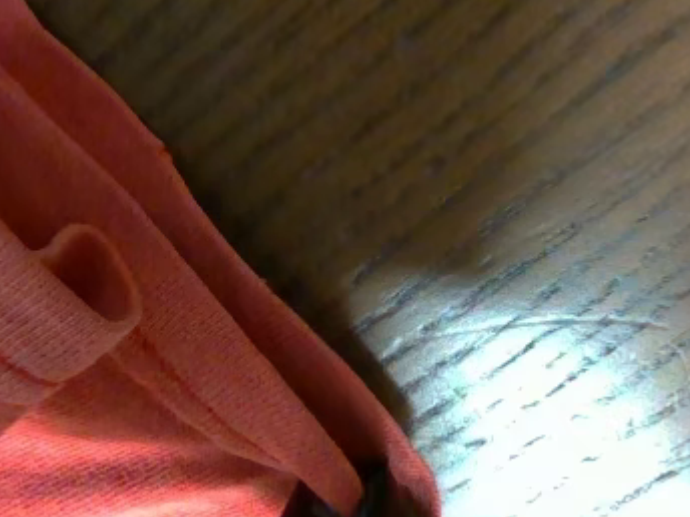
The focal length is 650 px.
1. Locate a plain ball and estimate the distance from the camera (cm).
can't see any plain ball
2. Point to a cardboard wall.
not in this picture
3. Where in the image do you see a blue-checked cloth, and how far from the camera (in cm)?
no blue-checked cloth in view
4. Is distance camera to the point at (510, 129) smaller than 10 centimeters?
yes
